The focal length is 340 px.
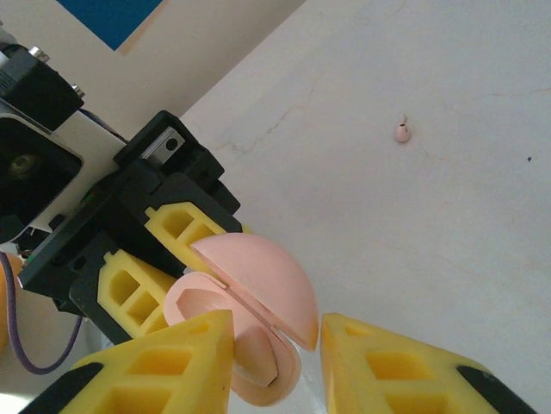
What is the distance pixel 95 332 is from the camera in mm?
449

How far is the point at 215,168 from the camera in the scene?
0.176 metres

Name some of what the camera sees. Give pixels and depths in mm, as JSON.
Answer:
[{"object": "table", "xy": [456, 259], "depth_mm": 246}]

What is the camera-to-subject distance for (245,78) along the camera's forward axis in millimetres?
528

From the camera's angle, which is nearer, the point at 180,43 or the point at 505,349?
the point at 505,349

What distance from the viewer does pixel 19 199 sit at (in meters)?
0.110

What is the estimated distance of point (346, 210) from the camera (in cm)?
31.7

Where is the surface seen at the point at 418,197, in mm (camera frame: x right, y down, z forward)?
(122, -8, 283)

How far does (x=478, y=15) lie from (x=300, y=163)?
0.750 ft

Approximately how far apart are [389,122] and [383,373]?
303mm

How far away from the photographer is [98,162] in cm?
14.8

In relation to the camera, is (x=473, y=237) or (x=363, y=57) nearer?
(x=473, y=237)

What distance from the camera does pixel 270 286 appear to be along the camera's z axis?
0.089m

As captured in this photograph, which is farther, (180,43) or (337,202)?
(180,43)

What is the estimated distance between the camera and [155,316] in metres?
0.122

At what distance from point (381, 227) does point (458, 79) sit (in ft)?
0.523

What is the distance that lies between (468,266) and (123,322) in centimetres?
22.6

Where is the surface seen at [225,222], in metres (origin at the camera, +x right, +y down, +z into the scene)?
(-0.019, 0.006, 0.129)
